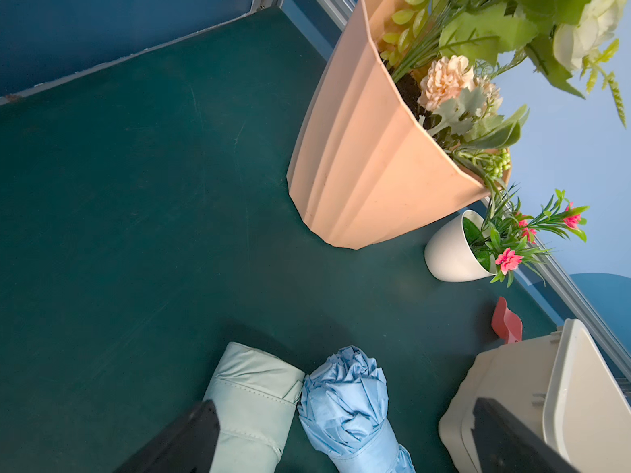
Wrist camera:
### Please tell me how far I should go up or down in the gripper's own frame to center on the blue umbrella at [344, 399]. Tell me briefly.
It's 11.1 centimetres down in the gripper's frame.

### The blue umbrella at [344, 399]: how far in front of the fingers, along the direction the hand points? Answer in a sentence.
The blue umbrella at [344, 399] lies ahead of the gripper tips, along the gripper axis, by 7.9 centimetres.

